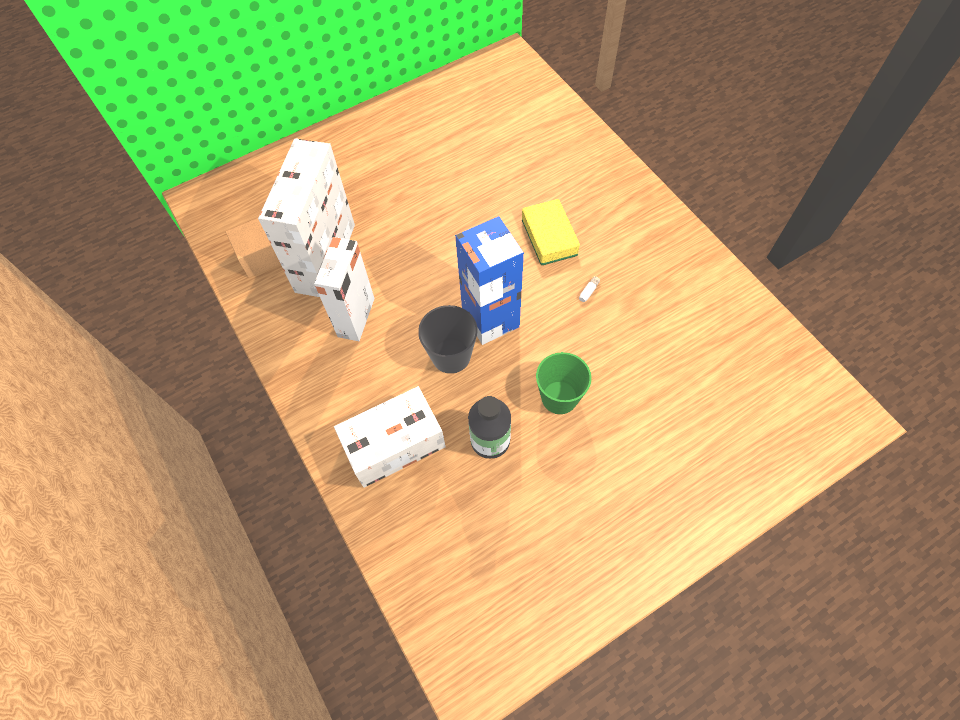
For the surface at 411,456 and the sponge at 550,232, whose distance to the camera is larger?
The sponge at 550,232.
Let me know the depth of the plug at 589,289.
111.5 cm.
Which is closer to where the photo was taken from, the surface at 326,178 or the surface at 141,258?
The surface at 326,178.
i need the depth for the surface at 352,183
124.6 cm.
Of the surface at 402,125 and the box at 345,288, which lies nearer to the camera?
The box at 345,288.
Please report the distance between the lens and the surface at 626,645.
169.2 cm.
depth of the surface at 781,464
98.9 cm.
